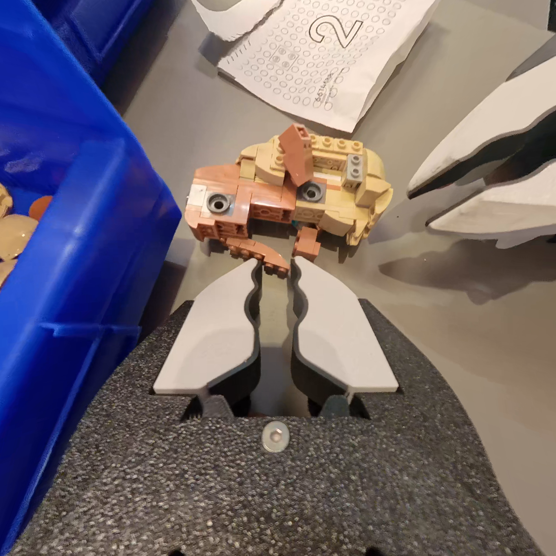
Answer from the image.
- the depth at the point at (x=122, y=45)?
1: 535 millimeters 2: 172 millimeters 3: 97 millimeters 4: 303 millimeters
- 2
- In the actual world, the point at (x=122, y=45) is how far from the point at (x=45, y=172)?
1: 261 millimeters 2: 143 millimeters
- 2
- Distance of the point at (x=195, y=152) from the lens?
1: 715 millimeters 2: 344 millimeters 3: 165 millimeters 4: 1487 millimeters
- 3
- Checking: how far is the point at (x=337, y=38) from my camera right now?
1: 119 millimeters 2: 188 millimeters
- 2
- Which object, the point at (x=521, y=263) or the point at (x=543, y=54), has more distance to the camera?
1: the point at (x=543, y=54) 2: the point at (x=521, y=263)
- 2
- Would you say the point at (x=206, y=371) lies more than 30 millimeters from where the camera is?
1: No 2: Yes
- 2
